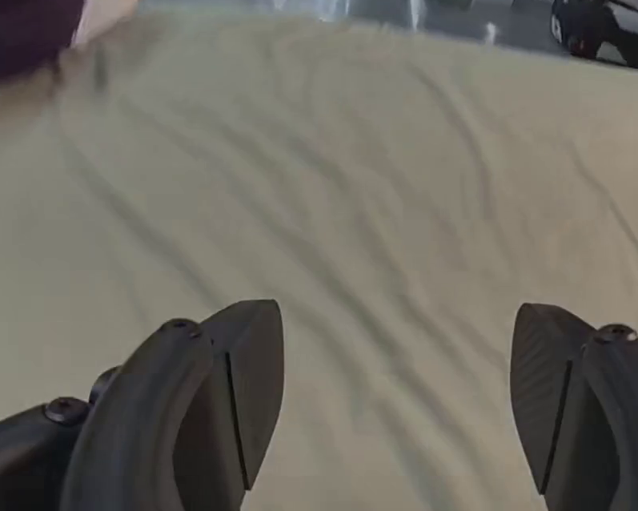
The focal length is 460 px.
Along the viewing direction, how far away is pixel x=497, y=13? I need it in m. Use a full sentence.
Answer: Pixel x=497, y=13 appears at a camera distance of 2.700 m.
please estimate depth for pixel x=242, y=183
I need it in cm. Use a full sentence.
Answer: Relative to the camera, pixel x=242, y=183 sits at a depth of 48.1 cm.
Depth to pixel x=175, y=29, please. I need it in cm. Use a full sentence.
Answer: In camera coordinates, pixel x=175, y=29 has a depth of 77.2 cm.
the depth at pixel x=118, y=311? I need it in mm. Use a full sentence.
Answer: Pixel x=118, y=311 appears at a camera distance of 362 mm.
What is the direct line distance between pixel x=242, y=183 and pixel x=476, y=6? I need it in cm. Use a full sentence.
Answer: Pixel x=242, y=183 and pixel x=476, y=6 sit about 308.2 cm from each other.
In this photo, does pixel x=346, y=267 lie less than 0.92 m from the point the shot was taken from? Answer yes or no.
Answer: yes
